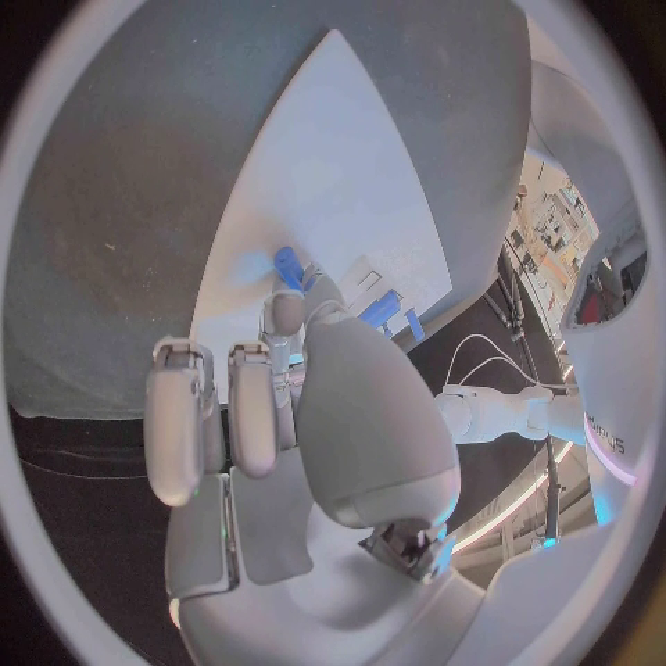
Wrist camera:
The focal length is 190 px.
Q: what depth is the spot at (468, 254) at
A: 0.24 m
Q: what depth is the spot at (194, 308) at
A: 0.12 m
Q: what depth is the spot at (200, 264) at
A: 0.10 m
Q: what depth is the spot at (240, 231) at
A: 0.09 m
Q: what depth is the spot at (398, 153) at
A: 0.09 m
Q: what depth is the spot at (354, 278) at
A: 0.16 m
Q: What's the distance from my viewpoint to the spot at (182, 272)?
A: 0.10 m
Q: Estimate the true distance between the spot at (398, 153) and the spot at (468, 254).
A: 0.24 m
